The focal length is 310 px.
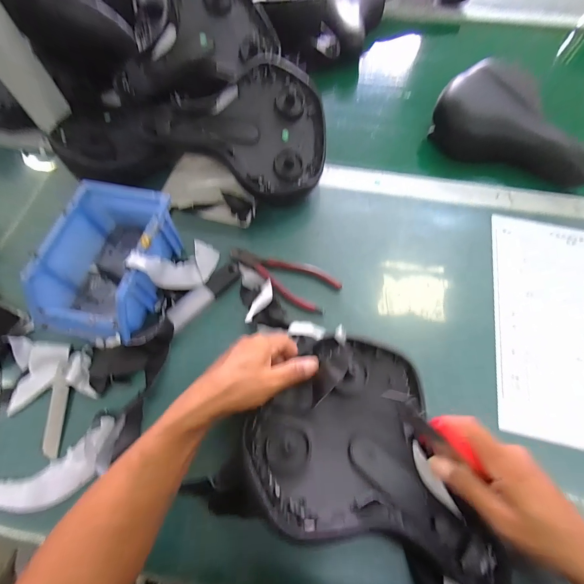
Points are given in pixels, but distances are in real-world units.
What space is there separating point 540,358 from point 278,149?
1.416 feet

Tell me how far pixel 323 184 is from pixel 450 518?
17.22 inches

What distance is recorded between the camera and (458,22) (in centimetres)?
74.8

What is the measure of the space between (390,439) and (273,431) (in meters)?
0.108

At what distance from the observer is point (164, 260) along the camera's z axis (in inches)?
15.04

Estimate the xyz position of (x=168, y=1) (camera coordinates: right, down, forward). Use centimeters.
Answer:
(-17.5, -41.2, 44.6)

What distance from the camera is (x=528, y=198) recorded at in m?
0.481

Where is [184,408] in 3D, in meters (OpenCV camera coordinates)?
(-0.089, 0.096, 0.259)

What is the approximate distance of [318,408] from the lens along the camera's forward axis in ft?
0.994

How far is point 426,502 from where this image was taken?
0.903 ft

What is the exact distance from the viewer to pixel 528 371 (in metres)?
0.364

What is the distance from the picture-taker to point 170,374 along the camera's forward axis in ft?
1.200

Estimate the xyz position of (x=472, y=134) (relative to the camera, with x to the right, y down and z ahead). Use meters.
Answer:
(0.292, -0.255, 0.508)

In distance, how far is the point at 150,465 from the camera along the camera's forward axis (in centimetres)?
24.5

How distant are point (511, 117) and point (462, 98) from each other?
7.9 cm

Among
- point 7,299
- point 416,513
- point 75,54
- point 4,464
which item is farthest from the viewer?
point 75,54

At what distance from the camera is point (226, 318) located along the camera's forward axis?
397mm

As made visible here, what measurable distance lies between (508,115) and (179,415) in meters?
0.616

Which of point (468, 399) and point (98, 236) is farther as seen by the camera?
point (98, 236)

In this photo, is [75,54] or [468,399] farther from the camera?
[75,54]

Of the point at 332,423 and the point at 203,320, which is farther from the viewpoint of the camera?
the point at 203,320

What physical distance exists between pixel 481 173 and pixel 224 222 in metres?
0.429

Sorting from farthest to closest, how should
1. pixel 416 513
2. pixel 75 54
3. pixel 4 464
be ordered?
pixel 75 54, pixel 4 464, pixel 416 513
